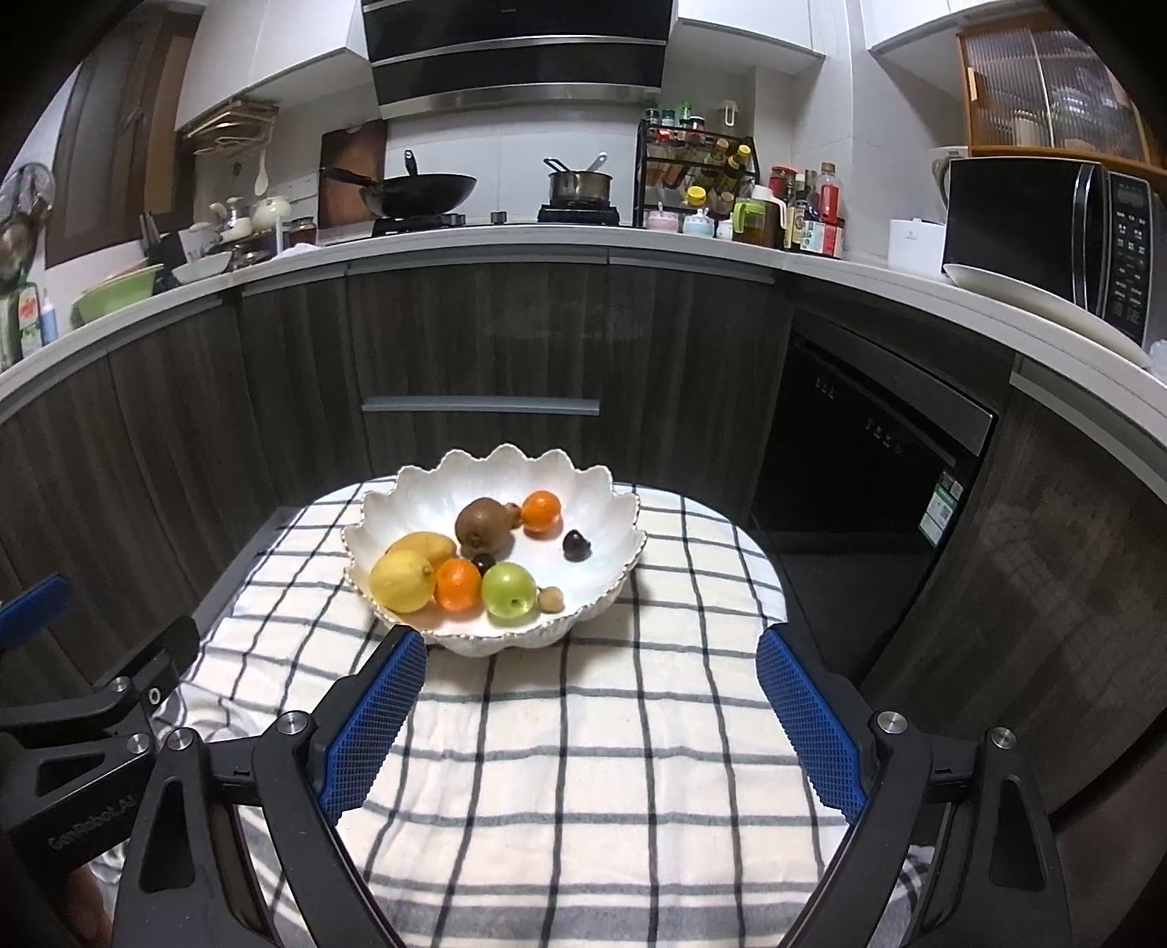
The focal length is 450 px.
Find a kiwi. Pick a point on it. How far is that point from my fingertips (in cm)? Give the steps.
Where the fingertips would meet: at (594, 627), depth ≈ 12.9 cm
Kiwi: at (483, 521), depth ≈ 43.1 cm
Forward = object depth - fingertip depth = 43.1 - 12.9 = 30.2 cm
Right of the fingertips ≈ -10.5 cm
Down from the fingertips ≈ -1.8 cm
Distance = √(forward² + right² + down²) = √(30.2² + (-10.5)² + (-1.8)²) = 32.0 cm
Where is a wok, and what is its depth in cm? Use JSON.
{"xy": [415, 195], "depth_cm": 87.6}
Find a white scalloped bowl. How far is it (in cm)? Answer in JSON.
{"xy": [423, 498], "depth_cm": 48.4}
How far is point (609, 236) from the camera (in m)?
0.774
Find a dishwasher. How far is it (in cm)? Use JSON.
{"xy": [873, 449], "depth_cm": 56.5}
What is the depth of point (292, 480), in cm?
111.3
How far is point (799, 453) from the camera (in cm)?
83.2
